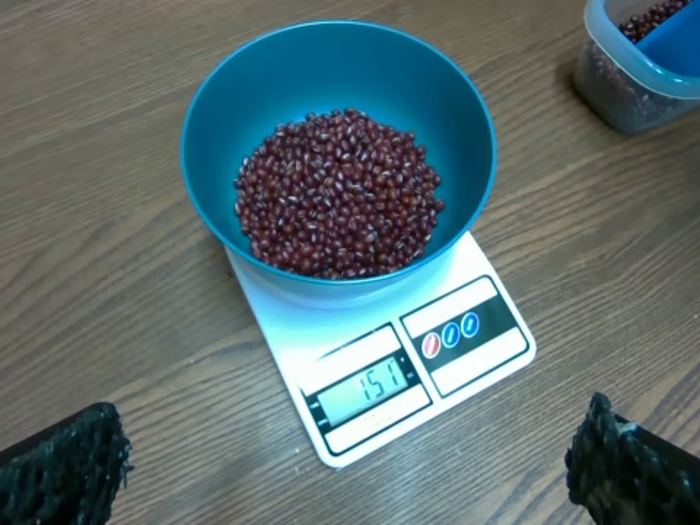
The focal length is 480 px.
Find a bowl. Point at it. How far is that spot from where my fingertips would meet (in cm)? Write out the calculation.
Where the fingertips would meet: at (353, 431), depth ~ 9.5 cm
Bowl: at (324, 66), depth ~ 30.2 cm
Forward = object depth - fingertip depth = 30.2 - 9.5 = 20.7 cm
Right of the fingertips ~ -2.1 cm
Down from the fingertips ~ -16.0 cm
Total distance = sqrt(forward**2 + right**2 + down**2) = sqrt(20.7**2 + (-2.1)**2 + (-16.0)**2) = 26.2 cm
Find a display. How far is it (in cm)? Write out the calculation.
Location: (379, 381)
Edges: (324, 410), (400, 372)
Apparent span = sqrt((400 - 324)**2 + (410 - 372)**2) = 85 px
True span ~ 5.1 cm
Depth = focal length * true span / apparent span = 480 * 5.1 / 85 = 28.8 cm
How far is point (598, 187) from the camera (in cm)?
36.8
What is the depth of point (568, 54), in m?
0.42
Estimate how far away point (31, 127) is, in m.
0.37
